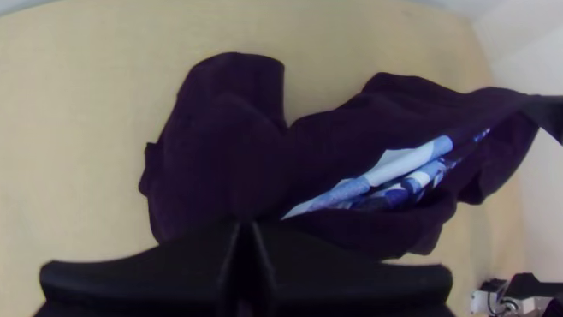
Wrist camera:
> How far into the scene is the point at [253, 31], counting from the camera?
The camera is 415 mm from the point at [253, 31].
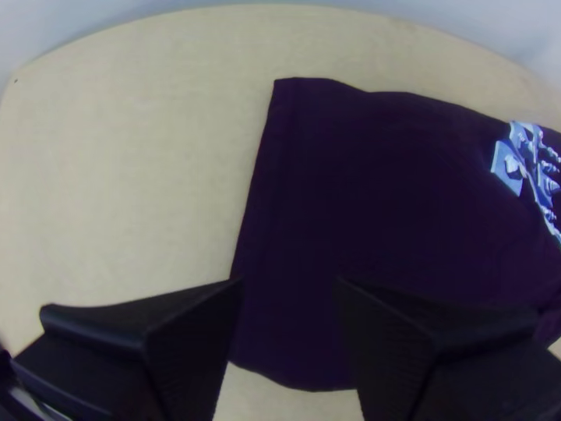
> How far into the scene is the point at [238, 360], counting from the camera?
The camera is 190 mm from the point at [238, 360].
